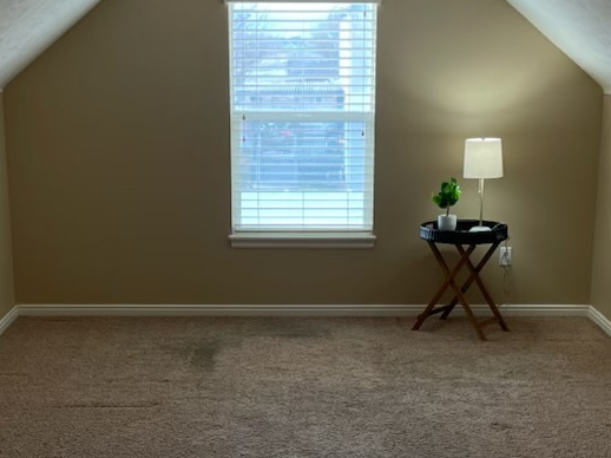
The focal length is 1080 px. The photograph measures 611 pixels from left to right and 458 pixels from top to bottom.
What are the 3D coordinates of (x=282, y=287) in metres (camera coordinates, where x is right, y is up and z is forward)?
(-0.14, -0.35, 6.33)

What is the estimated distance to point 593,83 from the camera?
20.2 feet

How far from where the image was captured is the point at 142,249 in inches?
247

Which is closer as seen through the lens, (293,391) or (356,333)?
(293,391)

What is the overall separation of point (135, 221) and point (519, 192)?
222cm

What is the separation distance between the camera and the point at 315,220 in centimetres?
631

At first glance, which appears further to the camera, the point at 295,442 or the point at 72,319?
the point at 72,319

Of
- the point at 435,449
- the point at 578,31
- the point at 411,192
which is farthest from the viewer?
the point at 411,192

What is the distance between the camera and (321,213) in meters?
6.31

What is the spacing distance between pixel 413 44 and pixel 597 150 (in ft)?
3.97

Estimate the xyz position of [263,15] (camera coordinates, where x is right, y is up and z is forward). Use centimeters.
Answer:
(-23, 118, 612)

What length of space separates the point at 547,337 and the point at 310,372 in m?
1.45

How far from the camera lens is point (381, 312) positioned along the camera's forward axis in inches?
249

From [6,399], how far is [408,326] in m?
2.34

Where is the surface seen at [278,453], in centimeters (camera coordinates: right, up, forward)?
(-10, -89, 418)

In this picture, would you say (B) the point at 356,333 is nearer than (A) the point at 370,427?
No

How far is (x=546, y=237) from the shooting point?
247 inches

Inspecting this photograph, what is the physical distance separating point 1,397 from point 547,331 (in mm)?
2973

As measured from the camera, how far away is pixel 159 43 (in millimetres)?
6076

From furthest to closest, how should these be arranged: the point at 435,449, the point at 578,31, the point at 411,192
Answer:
the point at 411,192 > the point at 578,31 > the point at 435,449

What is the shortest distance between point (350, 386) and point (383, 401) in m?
0.26

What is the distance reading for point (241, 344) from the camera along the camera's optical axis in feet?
18.8

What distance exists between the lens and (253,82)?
6204mm
